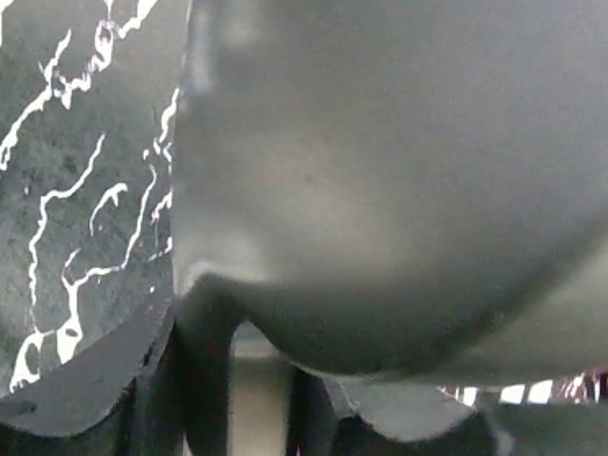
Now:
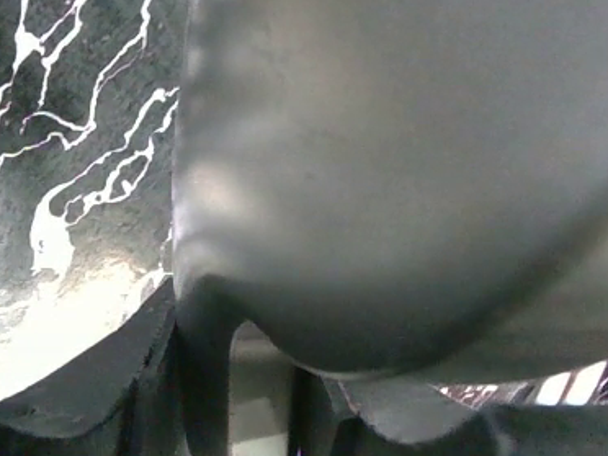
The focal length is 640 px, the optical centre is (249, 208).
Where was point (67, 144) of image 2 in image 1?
out of view
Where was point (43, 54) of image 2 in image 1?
out of view
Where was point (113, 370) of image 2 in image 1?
on the gripper
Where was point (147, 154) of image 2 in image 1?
out of view
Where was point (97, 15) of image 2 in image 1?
out of view
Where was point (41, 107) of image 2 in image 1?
out of view
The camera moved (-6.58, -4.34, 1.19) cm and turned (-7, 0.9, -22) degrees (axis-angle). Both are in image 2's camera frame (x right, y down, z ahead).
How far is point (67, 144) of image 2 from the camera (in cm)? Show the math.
Match in image 1: out of view, so can't triangulate
Estimated depth ≈ 22.5 cm
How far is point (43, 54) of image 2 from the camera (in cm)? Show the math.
Match in image 1: out of view, so can't triangulate
Estimated depth ≈ 21.1 cm
